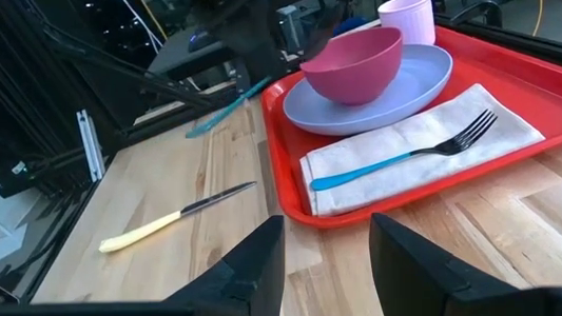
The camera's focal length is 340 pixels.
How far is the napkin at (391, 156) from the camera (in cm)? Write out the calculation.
Actual size ≈ 23.2 cm
Edges: (305, 190), (510, 111)
Size in the image = √((510 - 305)² + (190 - 111)²) = 220 px
Distance from the camera = focal length × actual size / size in the image = 340 × 23.2 / 220 = 35.9 cm
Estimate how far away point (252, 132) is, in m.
0.584
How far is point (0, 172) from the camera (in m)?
0.737
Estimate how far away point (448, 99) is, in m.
0.453
